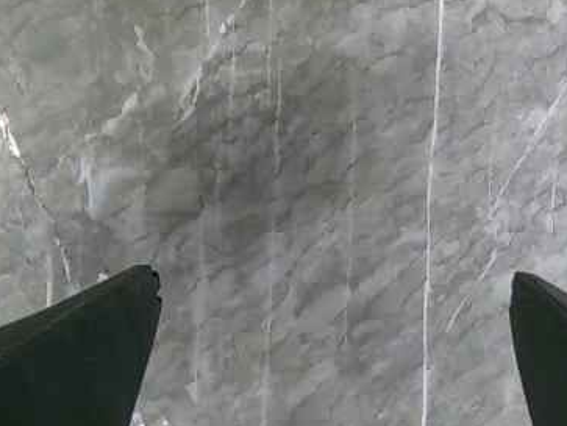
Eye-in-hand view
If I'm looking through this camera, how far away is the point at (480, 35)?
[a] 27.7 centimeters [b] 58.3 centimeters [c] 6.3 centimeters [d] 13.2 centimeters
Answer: a
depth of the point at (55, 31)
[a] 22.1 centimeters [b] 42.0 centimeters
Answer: a
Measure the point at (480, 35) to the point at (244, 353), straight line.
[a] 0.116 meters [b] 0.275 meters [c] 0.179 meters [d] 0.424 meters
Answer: c
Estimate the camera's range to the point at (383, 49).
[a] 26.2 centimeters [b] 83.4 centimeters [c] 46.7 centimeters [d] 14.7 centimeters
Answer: a
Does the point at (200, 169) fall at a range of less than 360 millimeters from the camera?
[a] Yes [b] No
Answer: a
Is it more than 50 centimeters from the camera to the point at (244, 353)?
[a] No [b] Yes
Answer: a
